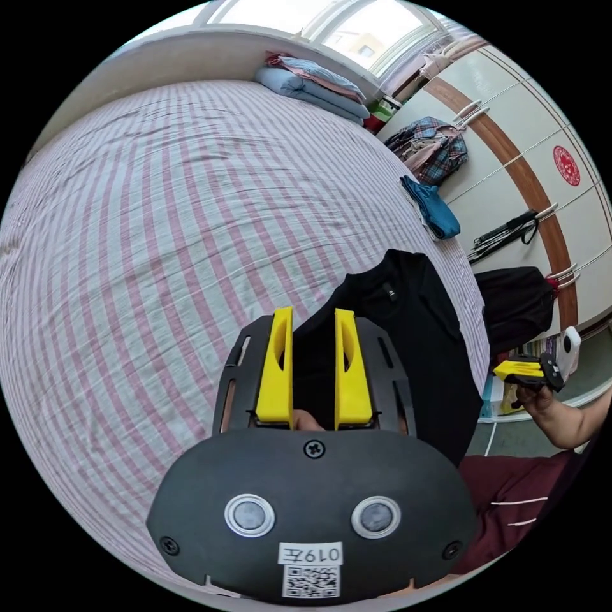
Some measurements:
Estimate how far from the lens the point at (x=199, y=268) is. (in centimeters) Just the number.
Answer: 21.4
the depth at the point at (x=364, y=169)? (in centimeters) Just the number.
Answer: 50.7
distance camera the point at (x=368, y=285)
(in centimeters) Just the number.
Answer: 32.4
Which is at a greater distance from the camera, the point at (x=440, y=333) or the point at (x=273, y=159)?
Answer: point at (x=440, y=333)
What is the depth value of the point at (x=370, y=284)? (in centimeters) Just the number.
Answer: 32.8
